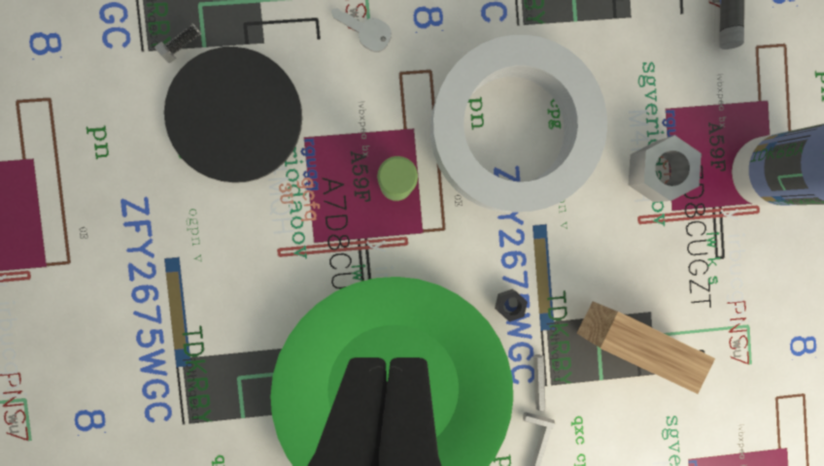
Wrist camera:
Moving straight along its axis, the tool tip reaches the level of the cylinder after 15.6 cm.
The arm's lateral step to align the jaws with the nut located at [519, 309] is 7.6 cm to the right.
The distance from the fingertips to the coaster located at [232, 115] is 25.6 cm.
The approach-axis offset between the TCP and the driver bit is 17.3 cm.
In the wrist view, the vertical jog that puts the tool tip in line with the roll of tape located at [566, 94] is 5.5 cm up.
In the photo, the block is found to the right of the gripper.
The gap from the gripper tips to the plate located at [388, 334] is around 20.7 cm.
To aim directly at the cylinder, the end effector must shift, in its own camera frame, up.
